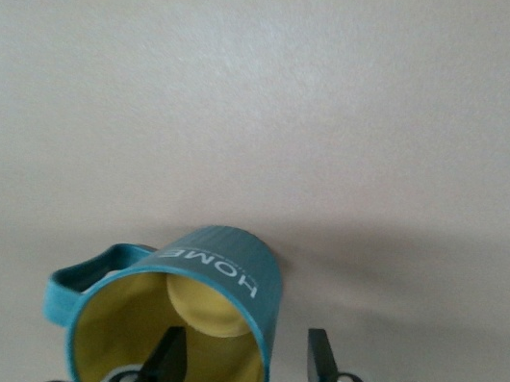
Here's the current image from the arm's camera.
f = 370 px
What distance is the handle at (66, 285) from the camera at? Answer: 15.7 centimetres
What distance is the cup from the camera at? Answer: 13.7 centimetres
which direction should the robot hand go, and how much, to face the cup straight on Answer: 1.2 centimetres to the left, then 3.6 centimetres up
